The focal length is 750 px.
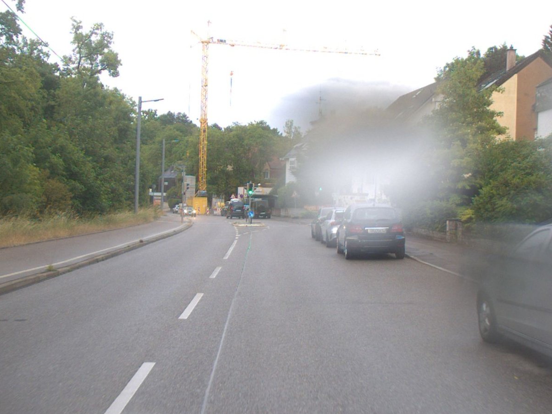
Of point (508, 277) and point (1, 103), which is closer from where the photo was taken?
point (508, 277)

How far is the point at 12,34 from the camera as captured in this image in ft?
105

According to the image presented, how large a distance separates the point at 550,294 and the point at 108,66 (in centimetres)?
7672

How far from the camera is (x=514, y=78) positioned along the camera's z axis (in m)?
50.1

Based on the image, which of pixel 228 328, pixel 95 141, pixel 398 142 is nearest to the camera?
pixel 228 328

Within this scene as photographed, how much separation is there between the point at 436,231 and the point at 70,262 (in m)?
17.5

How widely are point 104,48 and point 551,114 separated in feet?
183

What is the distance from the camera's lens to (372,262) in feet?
68.5

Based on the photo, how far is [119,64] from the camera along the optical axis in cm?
7927

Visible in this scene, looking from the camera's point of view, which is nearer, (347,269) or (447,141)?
(347,269)

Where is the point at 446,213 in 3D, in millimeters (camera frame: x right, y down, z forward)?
(7094, 262, 30870)

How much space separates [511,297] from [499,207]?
49.8ft

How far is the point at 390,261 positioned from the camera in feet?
68.0

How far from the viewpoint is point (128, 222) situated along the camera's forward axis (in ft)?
149

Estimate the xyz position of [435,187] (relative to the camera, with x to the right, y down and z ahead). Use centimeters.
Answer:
(818, -98, 3800)

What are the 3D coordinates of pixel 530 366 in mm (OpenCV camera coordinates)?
(2565, 1535, 7491)

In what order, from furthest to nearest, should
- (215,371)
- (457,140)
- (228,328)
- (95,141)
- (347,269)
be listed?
(95,141)
(457,140)
(347,269)
(228,328)
(215,371)

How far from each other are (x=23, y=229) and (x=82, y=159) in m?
13.9

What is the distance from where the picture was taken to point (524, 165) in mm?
23557

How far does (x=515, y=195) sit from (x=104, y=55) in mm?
63552

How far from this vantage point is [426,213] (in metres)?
33.5

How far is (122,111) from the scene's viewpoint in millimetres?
72497

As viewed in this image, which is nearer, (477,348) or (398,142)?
(477,348)
